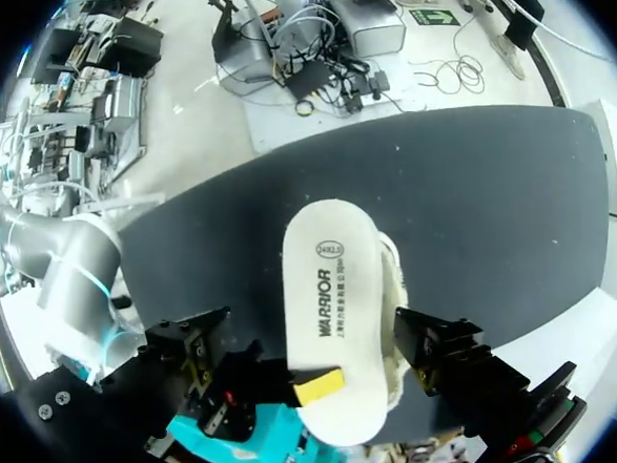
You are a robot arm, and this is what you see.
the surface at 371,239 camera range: 5 inches
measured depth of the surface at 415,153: 9 inches
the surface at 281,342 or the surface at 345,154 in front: The surface at 345,154
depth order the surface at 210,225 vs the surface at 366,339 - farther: The surface at 210,225
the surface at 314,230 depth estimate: 6 inches
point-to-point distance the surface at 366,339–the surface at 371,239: 3 inches
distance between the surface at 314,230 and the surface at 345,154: 6 inches
